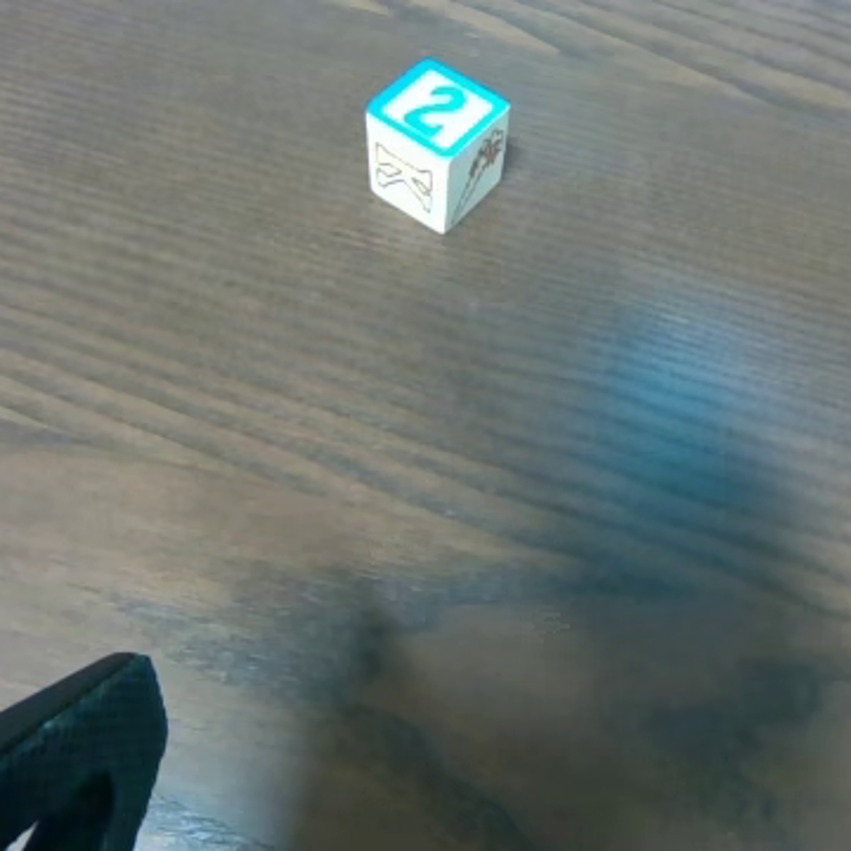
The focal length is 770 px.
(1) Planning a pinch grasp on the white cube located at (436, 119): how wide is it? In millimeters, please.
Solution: 43
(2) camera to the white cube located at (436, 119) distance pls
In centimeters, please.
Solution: 20.6
